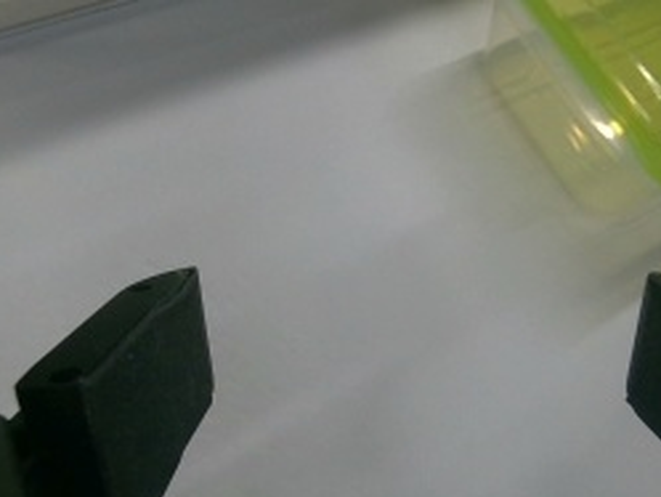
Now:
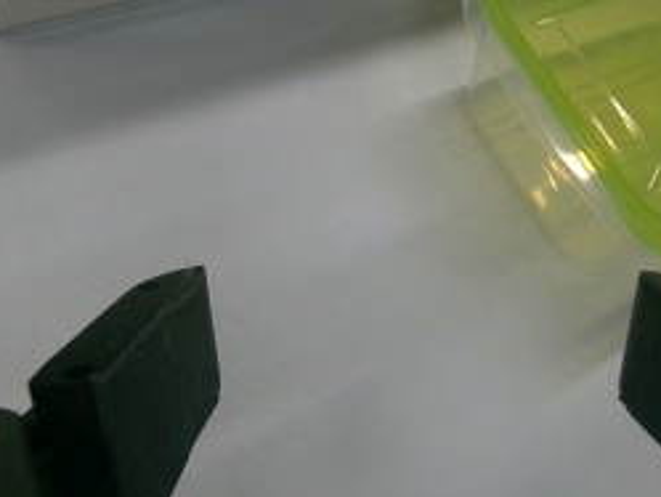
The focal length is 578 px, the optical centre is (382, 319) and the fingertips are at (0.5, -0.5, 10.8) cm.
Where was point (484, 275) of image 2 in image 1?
[501, 235]
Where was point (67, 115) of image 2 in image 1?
[33, 121]
